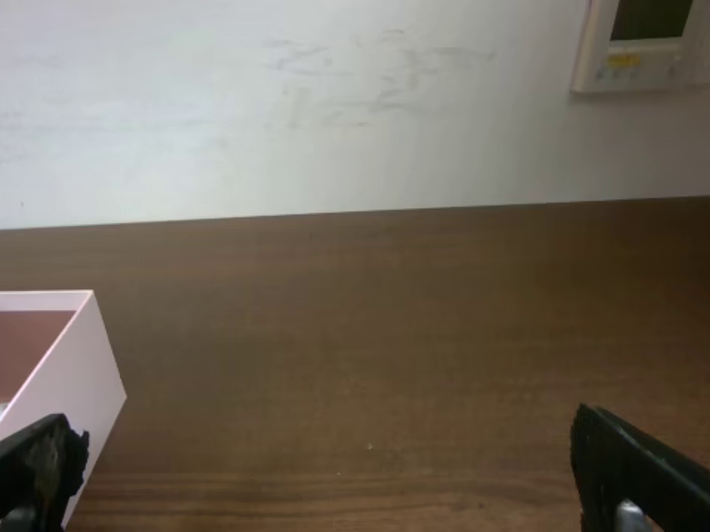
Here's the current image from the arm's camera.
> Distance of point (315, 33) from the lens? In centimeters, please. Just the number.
52.3
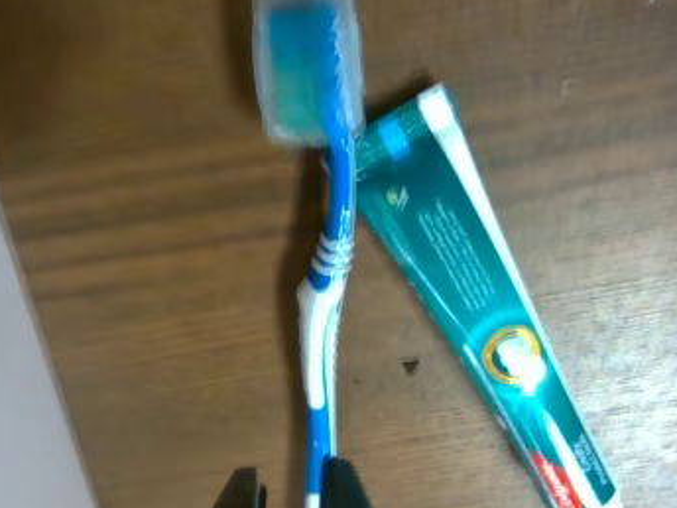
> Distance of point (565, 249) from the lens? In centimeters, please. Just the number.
18.3
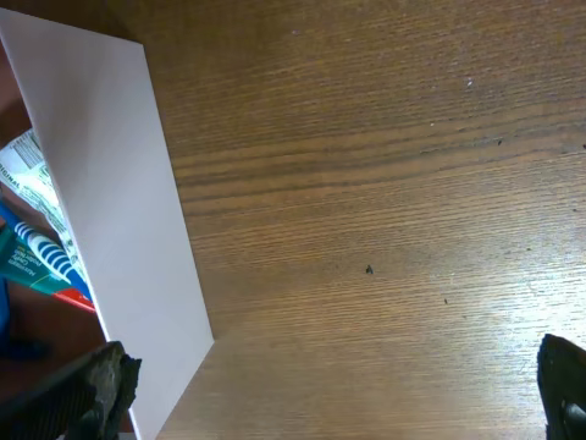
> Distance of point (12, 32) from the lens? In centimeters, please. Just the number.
14.0
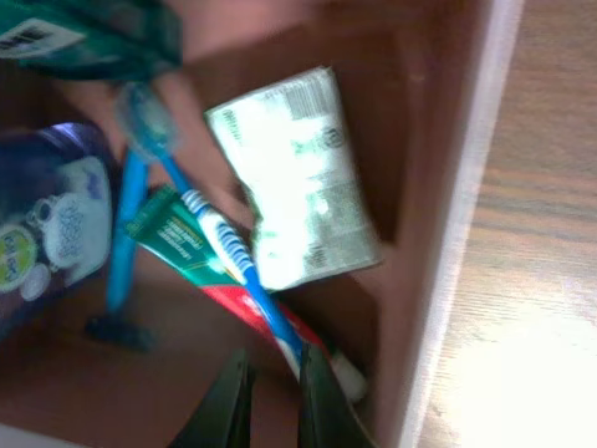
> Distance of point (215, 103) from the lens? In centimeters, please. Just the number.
19.5
